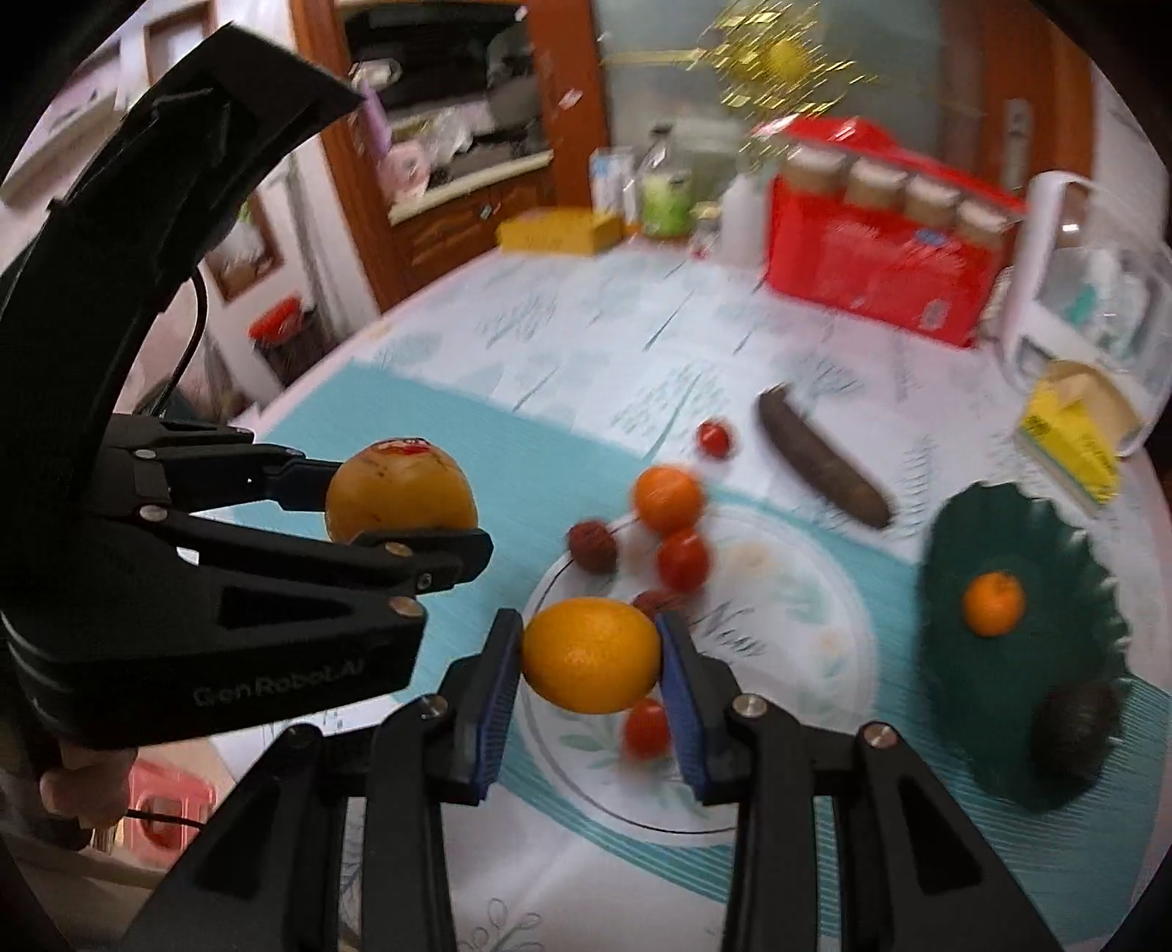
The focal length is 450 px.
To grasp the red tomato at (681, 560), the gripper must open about 2.8 cm.
